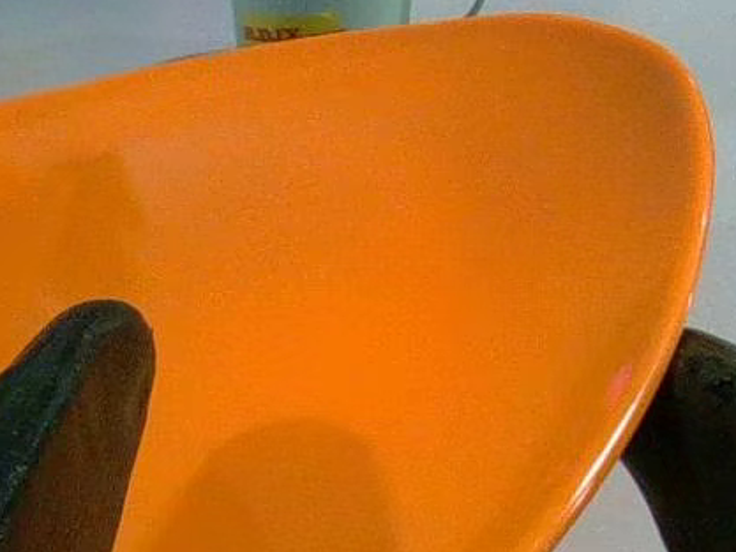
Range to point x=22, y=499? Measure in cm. 5.9 cm.
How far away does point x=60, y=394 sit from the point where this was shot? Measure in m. 0.069 m.
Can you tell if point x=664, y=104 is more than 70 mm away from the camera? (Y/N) Y.
